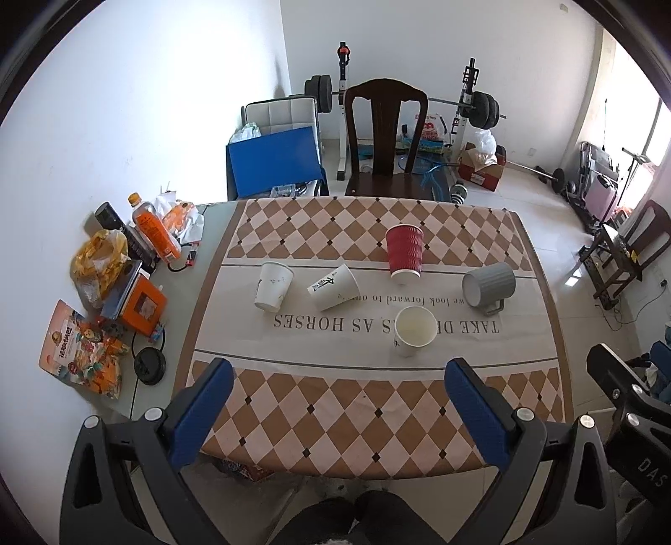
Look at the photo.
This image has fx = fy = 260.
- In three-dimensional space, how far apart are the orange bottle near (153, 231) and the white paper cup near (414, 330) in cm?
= 64.9
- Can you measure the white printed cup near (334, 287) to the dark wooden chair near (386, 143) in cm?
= 106.2
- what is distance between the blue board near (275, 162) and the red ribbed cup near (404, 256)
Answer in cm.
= 95.6
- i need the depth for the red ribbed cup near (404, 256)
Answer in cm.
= 52.3
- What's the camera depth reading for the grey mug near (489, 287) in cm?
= 46.5
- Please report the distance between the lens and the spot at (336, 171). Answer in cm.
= 204.8
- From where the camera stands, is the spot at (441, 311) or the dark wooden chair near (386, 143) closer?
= spot at (441, 311)
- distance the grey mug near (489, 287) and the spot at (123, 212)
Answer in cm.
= 95.5
